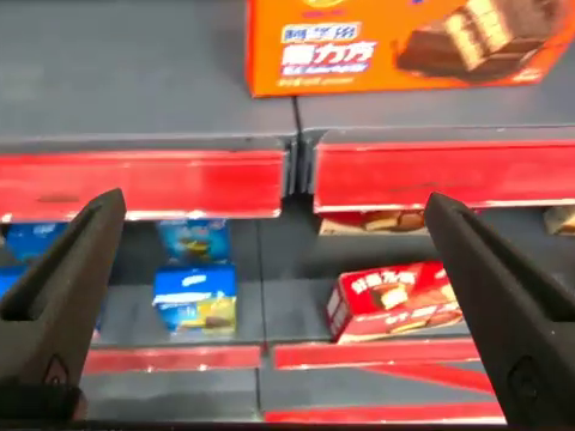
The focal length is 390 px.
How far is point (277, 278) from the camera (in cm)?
59.7
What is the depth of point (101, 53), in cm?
25.1
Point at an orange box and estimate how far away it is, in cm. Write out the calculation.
Location: (330, 46)
Endpoints: (247, 47), (566, 47)
Size in the image = 566 - 247 = 319 px
True size ≈ 17.4 cm
Depth = focal length * true size / size in the image = 390 * 17.4 / 319 = 21.3 cm
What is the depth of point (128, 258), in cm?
60.4
